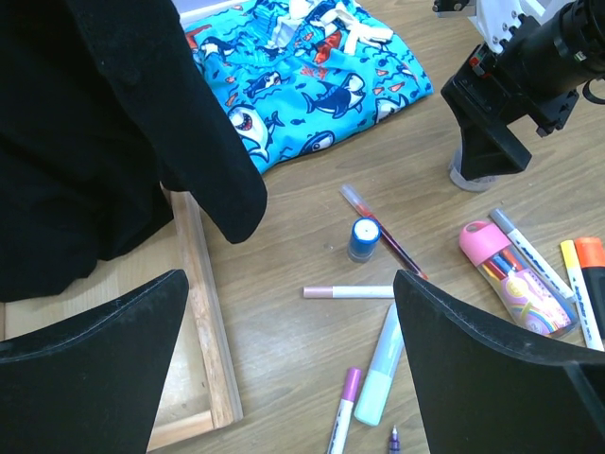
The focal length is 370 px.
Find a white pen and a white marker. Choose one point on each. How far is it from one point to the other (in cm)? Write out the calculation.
White pen: at (544, 270), depth ≈ 39.1 cm
White marker: at (570, 255), depth ≈ 39.7 cm
Difference across the image ≈ 3.5 cm
Depth difference = 39.7 − 39.1 = 0.6 cm
Straight-line distance = √(difference across the image² + depth difference²) = √(3.5² + 0.6²) = 3.6 cm
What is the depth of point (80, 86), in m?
0.23
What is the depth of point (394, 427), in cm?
34.4
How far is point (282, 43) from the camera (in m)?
0.52
